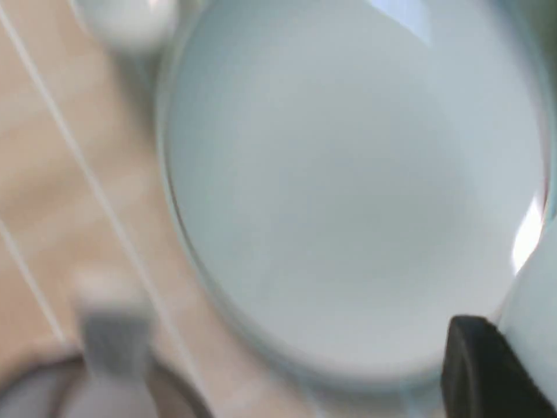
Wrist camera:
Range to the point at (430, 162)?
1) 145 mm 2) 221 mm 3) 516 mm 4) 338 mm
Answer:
2
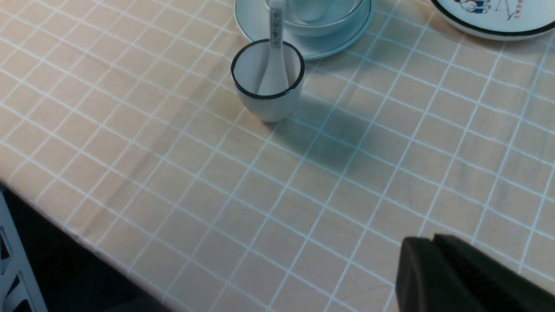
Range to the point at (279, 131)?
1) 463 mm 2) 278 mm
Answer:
1
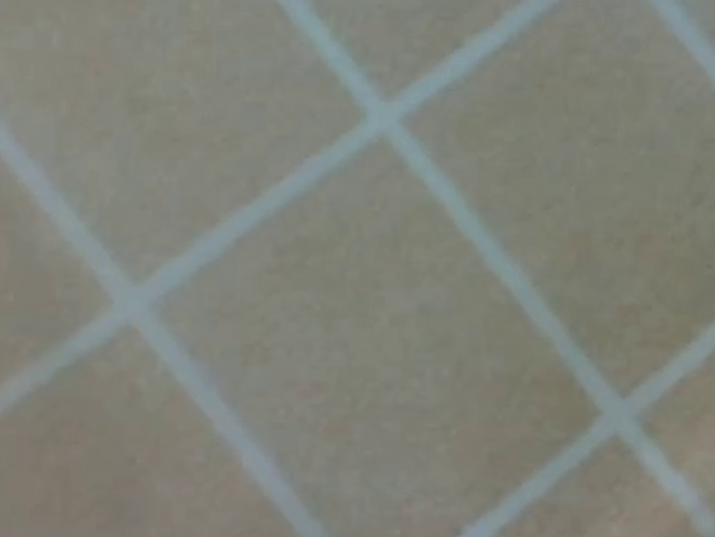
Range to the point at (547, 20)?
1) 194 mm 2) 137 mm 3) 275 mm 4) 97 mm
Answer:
1
